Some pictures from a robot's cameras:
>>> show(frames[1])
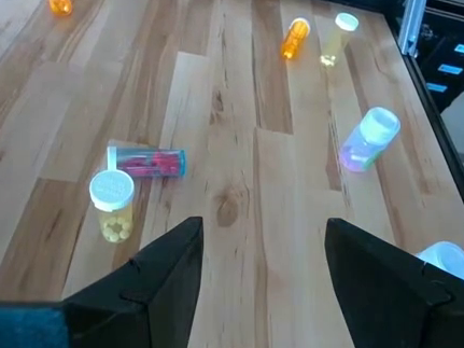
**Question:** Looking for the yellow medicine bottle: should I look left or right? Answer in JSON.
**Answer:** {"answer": "left"}

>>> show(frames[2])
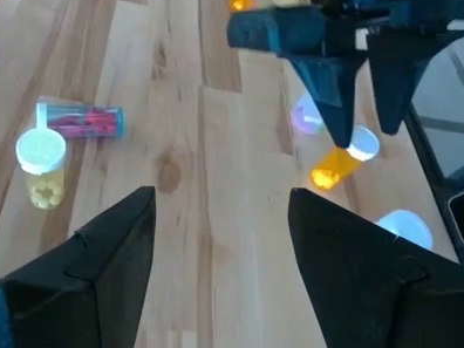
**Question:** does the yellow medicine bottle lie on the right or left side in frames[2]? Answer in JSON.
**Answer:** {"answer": "left"}

